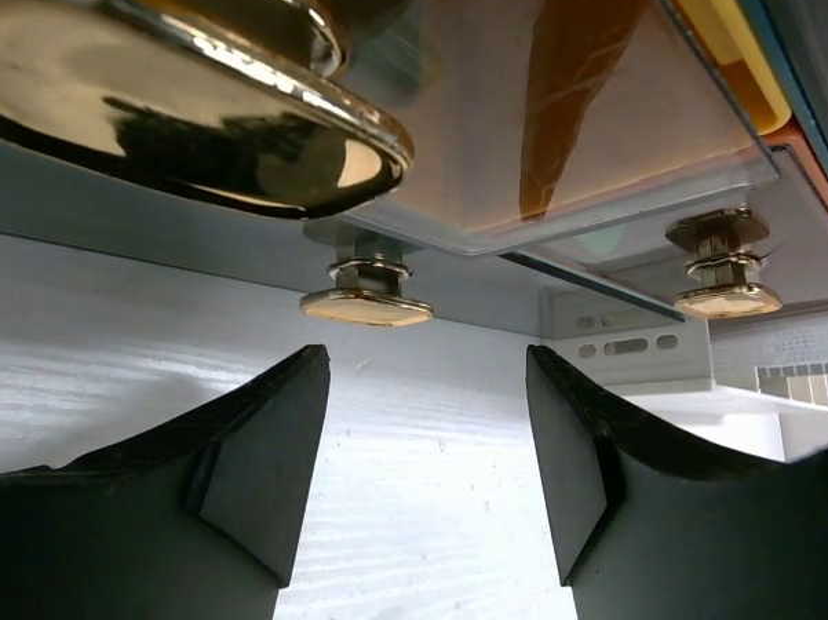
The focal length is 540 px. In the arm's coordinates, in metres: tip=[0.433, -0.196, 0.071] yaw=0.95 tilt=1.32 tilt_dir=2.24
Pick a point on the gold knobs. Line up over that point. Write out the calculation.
Gold knobs: at (365, 296)
Where the gripper would land: (302, 378)
Error right in the image ≈ -0.016 m (as if seen from straight overhead; perspective puts the point's pixel right of the landing spot)
Error up in the image ≈ 0.016 m
Image right, in the arm's axes = (cos(yaw), sin(yaw)) = (cos(0.95), sin(0.95)) = (0.582, 0.813)
Image up, in the arm's axes = (-sin(yaw), cos(yaw)) = (-0.813, 0.582)
Move = error right × image right + error up × image up = -0.016 × (0.582, 0.813) + 0.016 × (-0.813, 0.582) = (-0.022, -0.004) m
New position = tip + move = (0.433, -0.196) + (-0.022, -0.004) = (0.411, -0.200) m
Length of the move = √((-0.022)² + (-0.004)²) = 0.022 m
Lined up before moving (within 0.02 m)? 0.022 ≥ 0.02, so no
